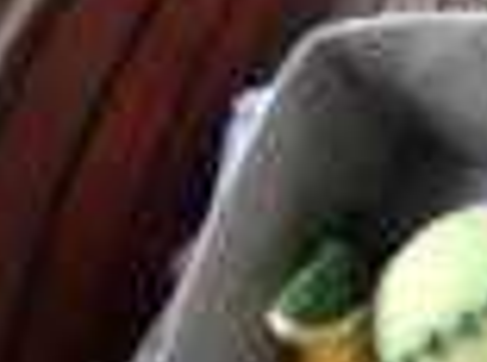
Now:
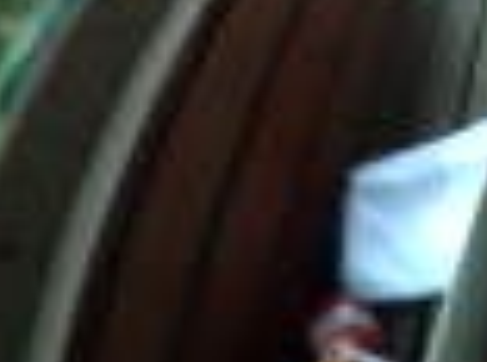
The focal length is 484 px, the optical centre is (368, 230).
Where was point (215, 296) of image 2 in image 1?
[79, 215]
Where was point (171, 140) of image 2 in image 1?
[48, 47]
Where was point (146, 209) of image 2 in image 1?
[13, 118]
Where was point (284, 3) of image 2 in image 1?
out of view
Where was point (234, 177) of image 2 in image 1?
[111, 92]
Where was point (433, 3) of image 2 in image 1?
out of view
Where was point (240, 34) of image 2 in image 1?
out of view
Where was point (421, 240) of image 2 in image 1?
hidden
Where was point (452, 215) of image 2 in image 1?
hidden
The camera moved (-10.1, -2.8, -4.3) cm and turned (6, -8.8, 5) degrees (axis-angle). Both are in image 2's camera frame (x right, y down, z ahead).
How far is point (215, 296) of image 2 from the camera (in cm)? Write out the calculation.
In image 1: (79, 215)
Lens distortion: too large to triangulate
Depth ≈ 92.8 cm
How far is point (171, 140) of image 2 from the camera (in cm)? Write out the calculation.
In image 1: (48, 47)
Lens distortion: too large to triangulate
Depth ≈ 93.0 cm
